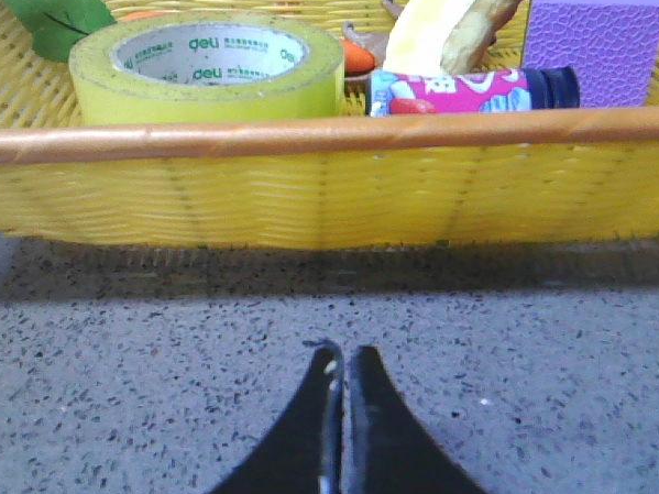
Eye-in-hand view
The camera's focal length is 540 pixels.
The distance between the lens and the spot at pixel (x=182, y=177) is 15.6 cm.
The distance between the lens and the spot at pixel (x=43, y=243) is 21.5 cm.
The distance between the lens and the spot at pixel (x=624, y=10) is 24.5 cm.
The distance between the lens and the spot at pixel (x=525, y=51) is 27.0 cm.
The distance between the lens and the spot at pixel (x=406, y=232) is 19.3 cm.
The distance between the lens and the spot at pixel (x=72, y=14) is 29.7 cm.
